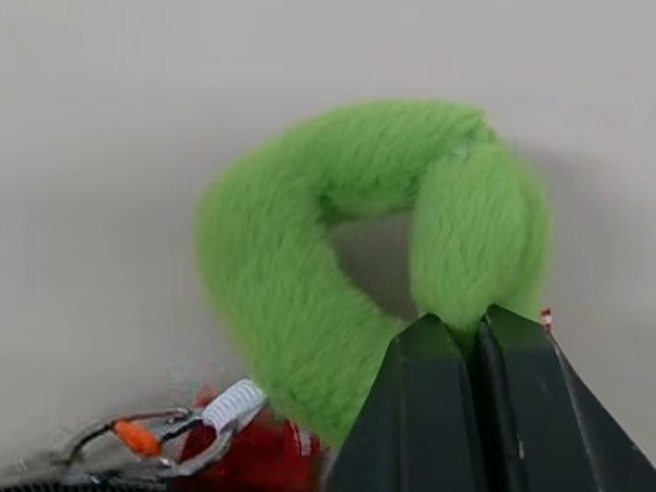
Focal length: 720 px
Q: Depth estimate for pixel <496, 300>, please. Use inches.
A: 3.7 inches
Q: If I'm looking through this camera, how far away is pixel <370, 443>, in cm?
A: 6.8 centimetres
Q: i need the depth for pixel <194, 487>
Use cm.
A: 11.0 centimetres
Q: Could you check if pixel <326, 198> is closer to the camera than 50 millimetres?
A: No
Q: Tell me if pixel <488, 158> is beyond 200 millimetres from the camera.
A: No
